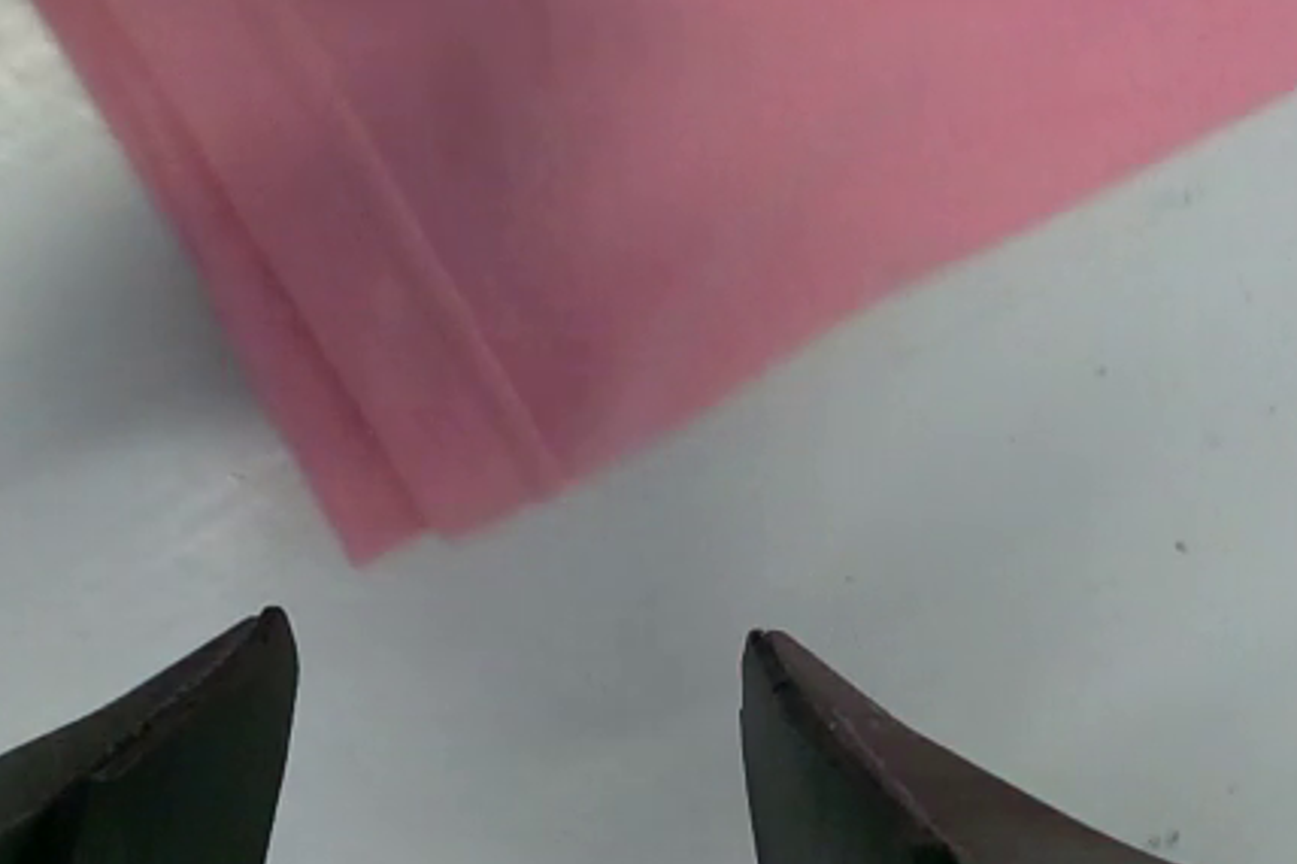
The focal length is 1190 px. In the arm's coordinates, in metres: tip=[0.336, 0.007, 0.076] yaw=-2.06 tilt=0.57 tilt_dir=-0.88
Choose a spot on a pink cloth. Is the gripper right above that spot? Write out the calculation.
Pink cloth: pixel (537, 95)
Spot straight below the gripper: (445, 484)
Error right in the picture ≈ 0.017 m
Error up in the picture ≈ 0.064 m
Picture right, in the arm's axes = (cos(yaw), sin(yaw)) = (cos(-2.06), sin(-2.06)) = (-0.470, -0.883)
Picture up, in the arm's axes = (-sin(yaw), cos(yaw)) = (0.883, -0.470)
Move = error right × picture right + error up × picture up = 0.017 × (-0.470, -0.883) + 0.064 × (0.883, -0.470) = (0.049, -0.045) m
New position = tip + move = (0.336, 0.007) + (0.049, -0.045) = (0.385, -0.038) m
Distance to move = √(0.049² + (-0.045)²) = 0.067 m
Lined up (within 0.02 m)? 0.067 ≥ 0.02, so no
